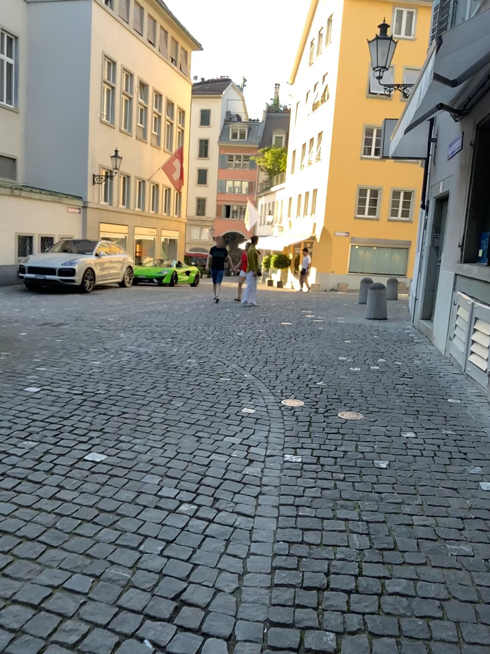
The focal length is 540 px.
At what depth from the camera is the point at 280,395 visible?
461 centimetres

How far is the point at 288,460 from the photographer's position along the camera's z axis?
327 cm

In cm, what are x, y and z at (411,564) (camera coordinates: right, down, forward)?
(67, 99, 220)

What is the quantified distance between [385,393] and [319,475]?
6.08 ft

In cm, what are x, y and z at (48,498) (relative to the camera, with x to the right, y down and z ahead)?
(-92, 84, 257)

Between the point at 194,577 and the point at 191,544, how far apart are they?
224 millimetres

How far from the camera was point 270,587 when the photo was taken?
6.70 feet

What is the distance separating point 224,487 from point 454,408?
2289 millimetres

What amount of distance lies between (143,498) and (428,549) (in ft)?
4.36

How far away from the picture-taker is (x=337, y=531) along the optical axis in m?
2.46

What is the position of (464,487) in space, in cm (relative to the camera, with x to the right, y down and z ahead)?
(117, 89, 289)

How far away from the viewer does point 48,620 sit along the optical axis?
5.86ft

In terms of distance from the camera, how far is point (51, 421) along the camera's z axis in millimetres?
3584

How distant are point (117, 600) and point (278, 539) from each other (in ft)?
2.49

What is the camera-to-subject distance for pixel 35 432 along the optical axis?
3379 millimetres

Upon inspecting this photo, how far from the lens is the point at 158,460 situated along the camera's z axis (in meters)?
3.13

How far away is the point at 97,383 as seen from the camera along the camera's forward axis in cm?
461
